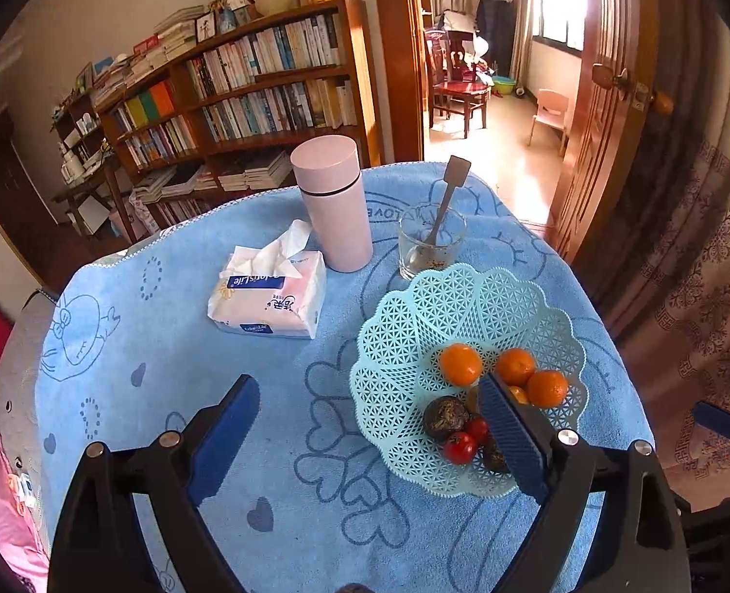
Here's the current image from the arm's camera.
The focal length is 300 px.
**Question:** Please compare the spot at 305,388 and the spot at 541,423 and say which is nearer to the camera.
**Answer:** The spot at 541,423

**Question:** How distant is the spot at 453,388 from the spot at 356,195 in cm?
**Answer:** 21.3 cm

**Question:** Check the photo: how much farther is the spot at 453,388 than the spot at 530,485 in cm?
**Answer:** 21.1 cm

